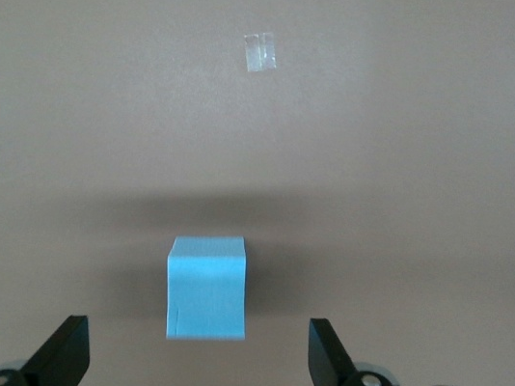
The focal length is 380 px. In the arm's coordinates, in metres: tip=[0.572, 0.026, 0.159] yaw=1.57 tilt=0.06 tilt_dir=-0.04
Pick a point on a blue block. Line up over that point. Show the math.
Blue block: at (206, 266)
Going straight down, the gripper lands at: (212, 225)
Error right in the picture ≈ -0.003 m
Error up in the picture ≈ -0.015 m
Picture right, in the arm's axes = (cos(yaw), sin(yaw)) = (cos(1.57), sin(1.57)) = (0.001, 1.000)
Picture up, in the arm's axes = (-sin(yaw), cos(yaw)) = (-1.000, 0.001)
Move = error right · picture right + error up · picture up = -0.003 · (0.001, 1.000) + (-0.015) · (-1.000, 0.001) = (0.015, -0.003) m
Goal = tip + move = (0.572, 0.026) + (0.015, -0.003) = (0.587, 0.023) m
Length of the move = √(0.015² + (-0.003)²) = 0.015 m
Lined up before the move (within 0.02 m)? 0.015 < 0.02, so yes
